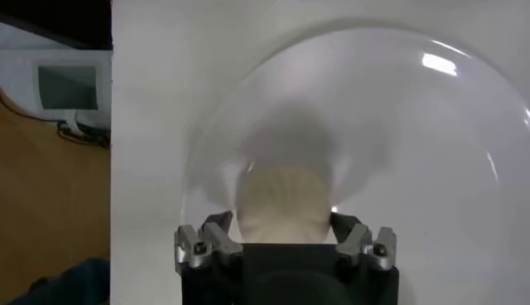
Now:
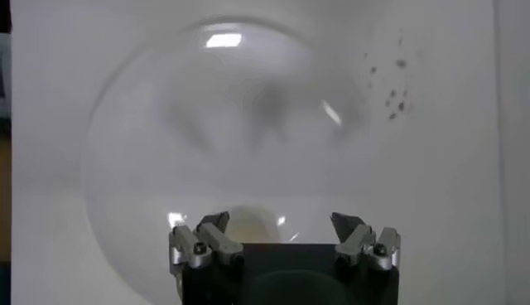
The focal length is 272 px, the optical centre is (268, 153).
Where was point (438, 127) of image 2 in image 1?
out of view
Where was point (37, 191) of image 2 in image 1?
[135, 231]
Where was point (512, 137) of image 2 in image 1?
out of view
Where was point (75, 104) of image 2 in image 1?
[173, 133]
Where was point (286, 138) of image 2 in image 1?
[423, 175]
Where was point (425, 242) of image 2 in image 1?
out of view
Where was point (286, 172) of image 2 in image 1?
[421, 219]
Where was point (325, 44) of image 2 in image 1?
[479, 48]
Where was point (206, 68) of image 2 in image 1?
[324, 88]
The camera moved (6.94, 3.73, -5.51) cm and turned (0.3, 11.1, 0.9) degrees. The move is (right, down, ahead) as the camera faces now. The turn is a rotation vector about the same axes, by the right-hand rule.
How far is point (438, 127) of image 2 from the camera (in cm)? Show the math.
Match in image 1: out of view, so can't triangulate
Estimated depth: about 36.1 cm
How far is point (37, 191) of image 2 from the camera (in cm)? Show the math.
Match in image 1: (135, 231)
Lens distortion: small
With the camera's turn undone = (135, 231) rotated by (-0.3, -11.1, -0.9) degrees = (63, 245)
Parallax in y = 245 - 191 = 54 px
Pixels from centre = 245 - 153 = 92 px
Depth = (focal length * move down - pixels from centre * move ahead) / parallax = (272 * 3.73 - 92 * (-5.51)) / 54 = (1014.56 - (-506.92)) / 54 = 1521.48 / 54 = 28.2 cm
